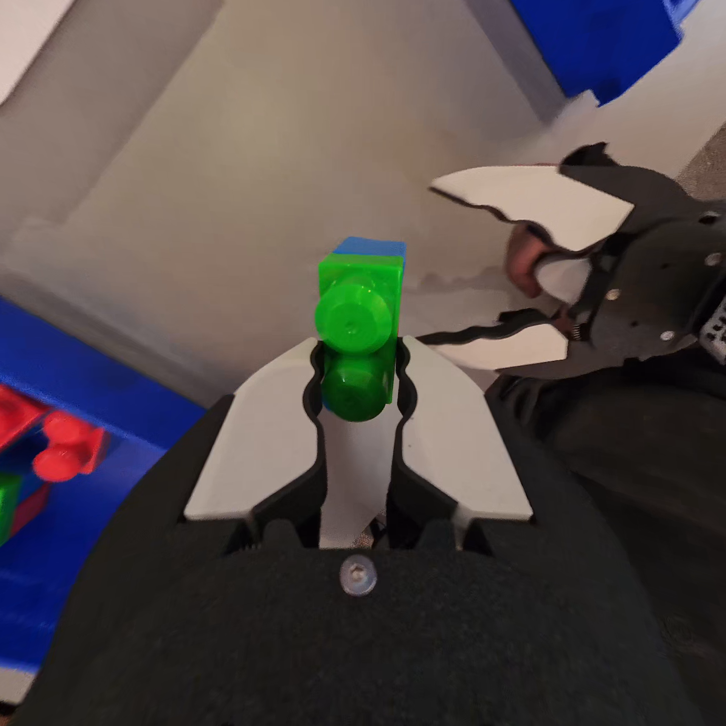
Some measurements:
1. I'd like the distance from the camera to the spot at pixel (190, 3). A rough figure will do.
23 cm
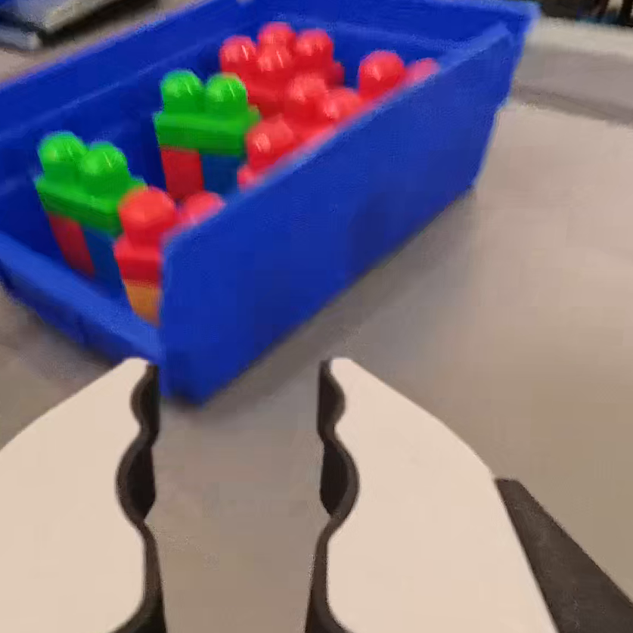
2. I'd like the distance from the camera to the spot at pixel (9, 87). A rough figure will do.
36 cm
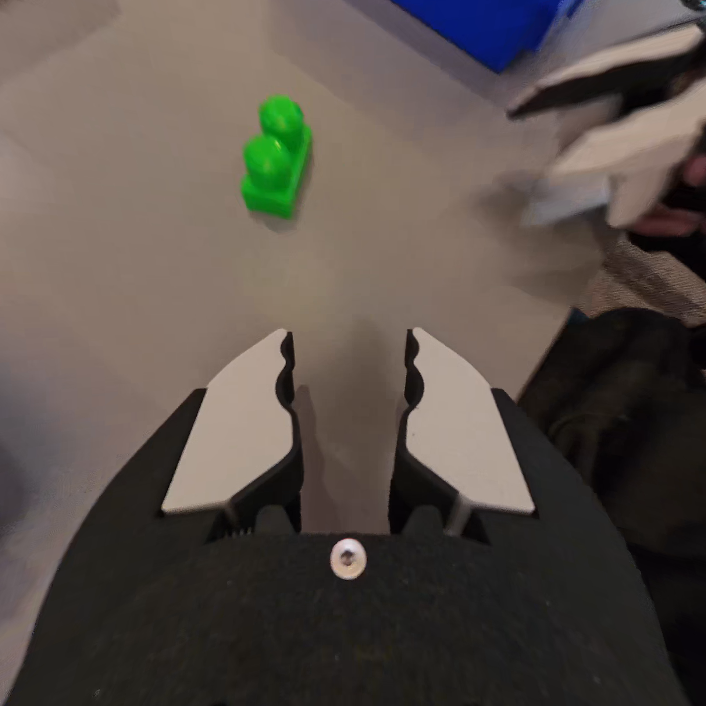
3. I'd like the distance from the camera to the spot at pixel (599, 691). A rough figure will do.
4 cm
